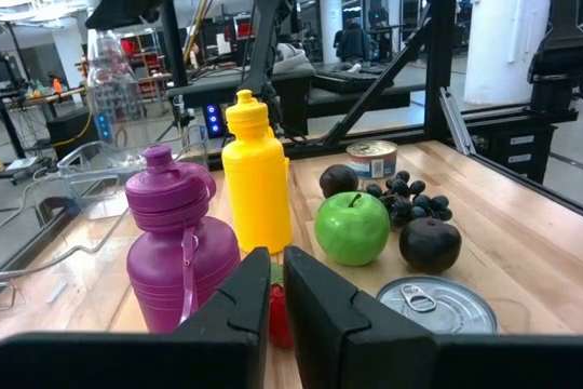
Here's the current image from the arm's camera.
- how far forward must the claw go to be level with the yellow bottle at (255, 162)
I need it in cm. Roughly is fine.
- 28 cm.
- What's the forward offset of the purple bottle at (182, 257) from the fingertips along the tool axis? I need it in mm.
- 76 mm.
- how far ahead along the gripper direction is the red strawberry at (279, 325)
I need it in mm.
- 135 mm.
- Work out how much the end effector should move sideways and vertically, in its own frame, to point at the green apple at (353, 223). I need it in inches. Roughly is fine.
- 4 in to the right; 4 in down.
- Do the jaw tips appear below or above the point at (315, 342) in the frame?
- Above.
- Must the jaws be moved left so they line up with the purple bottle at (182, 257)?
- Yes.
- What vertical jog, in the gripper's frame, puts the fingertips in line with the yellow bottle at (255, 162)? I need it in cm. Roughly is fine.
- 4 cm down.
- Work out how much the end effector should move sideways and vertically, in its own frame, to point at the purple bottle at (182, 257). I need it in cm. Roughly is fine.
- 5 cm to the left; 4 cm down.
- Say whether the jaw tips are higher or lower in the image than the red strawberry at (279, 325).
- Higher.
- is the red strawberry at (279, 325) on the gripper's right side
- Yes.
